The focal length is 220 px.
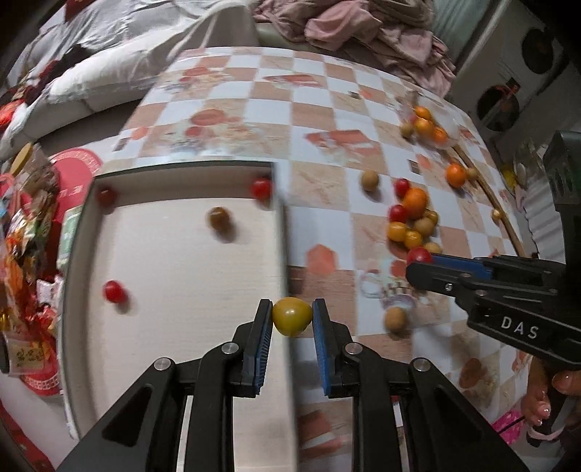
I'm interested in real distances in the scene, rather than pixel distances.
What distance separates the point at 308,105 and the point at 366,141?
105mm

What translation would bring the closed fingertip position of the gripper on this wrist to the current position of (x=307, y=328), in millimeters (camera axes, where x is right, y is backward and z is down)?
(13, -57, 36)

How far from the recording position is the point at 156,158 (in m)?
0.224

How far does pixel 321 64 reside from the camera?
13.89 inches

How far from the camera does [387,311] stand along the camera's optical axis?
0.195 metres

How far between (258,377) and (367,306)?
0.530ft

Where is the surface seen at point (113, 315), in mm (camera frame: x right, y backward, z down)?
(-168, -153, 63)

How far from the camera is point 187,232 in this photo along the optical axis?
0.643ft

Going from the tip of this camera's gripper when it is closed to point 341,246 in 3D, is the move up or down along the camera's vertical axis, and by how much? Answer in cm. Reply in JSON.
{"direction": "up", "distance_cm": 3.6}

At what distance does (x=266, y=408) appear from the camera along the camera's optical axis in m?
0.152

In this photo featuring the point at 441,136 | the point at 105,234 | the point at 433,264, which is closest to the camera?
the point at 433,264

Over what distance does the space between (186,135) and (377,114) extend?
30.6 centimetres

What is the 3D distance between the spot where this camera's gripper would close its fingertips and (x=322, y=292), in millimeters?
76

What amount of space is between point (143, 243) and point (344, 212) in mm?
209

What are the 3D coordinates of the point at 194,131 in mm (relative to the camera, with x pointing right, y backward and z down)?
(-129, -245, -154)

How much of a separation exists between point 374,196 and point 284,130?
14.2cm

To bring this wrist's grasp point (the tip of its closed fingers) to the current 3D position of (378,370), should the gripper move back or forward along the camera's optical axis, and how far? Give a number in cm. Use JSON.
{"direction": "back", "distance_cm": 6.9}

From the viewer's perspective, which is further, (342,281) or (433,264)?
(342,281)

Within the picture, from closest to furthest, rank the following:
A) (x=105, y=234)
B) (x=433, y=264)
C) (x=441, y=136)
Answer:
1. (x=433, y=264)
2. (x=105, y=234)
3. (x=441, y=136)

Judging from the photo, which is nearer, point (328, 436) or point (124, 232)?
point (328, 436)

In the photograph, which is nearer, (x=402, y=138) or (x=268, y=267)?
(x=268, y=267)

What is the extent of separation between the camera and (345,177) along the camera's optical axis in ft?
0.826

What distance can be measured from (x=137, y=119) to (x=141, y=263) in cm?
24.5

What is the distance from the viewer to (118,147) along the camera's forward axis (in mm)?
221

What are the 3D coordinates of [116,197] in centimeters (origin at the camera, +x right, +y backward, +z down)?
(-20.4, -19.5, -5.9)

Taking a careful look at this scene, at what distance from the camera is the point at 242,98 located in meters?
0.280

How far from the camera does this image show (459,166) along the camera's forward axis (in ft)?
0.877
